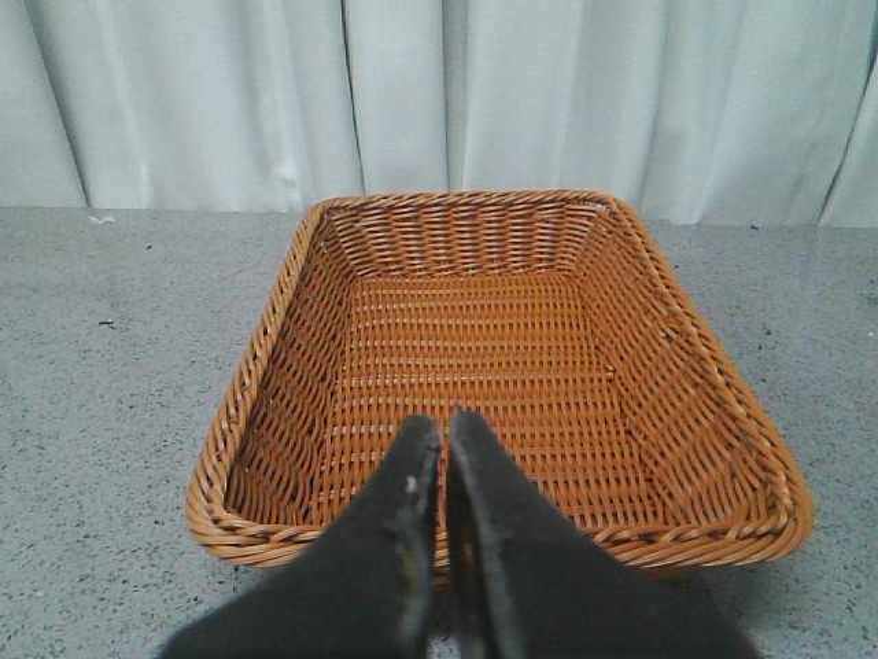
Euclidean distance to the brown wicker basket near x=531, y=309 from fingertips (mm):
373
